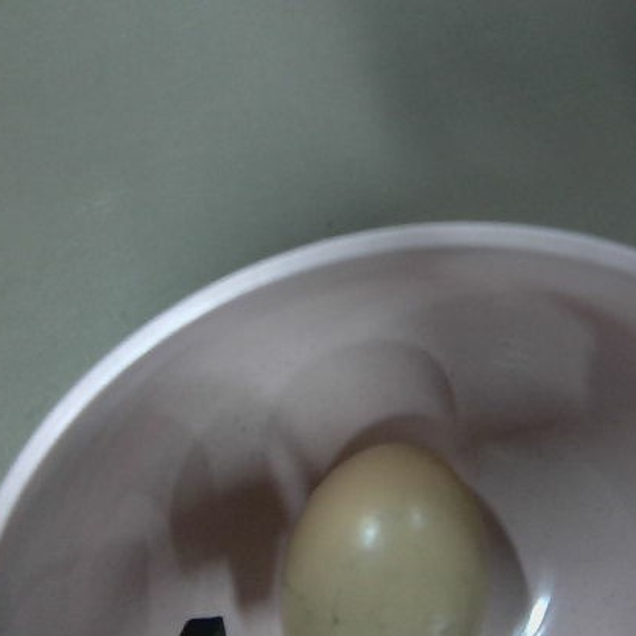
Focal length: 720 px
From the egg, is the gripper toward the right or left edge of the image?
Right
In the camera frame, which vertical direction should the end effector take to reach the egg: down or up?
Up
